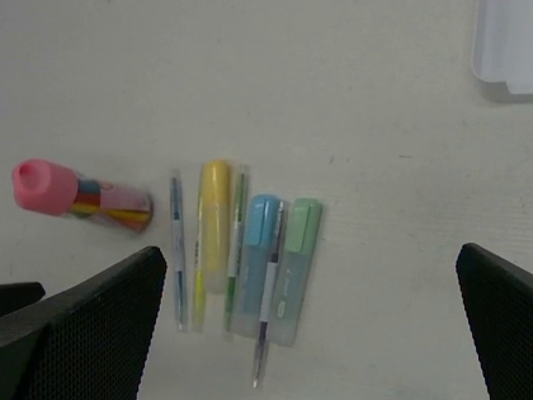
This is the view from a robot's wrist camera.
<question>the green marker at column 239, row 192 less than 700 mm from the end effector fingertips
Yes or no?</question>
<answer>yes</answer>
<question>Robot, is the pink cap at column 45, row 186 under 160 mm from your finger tips? Yes or no?</question>
<answer>no</answer>
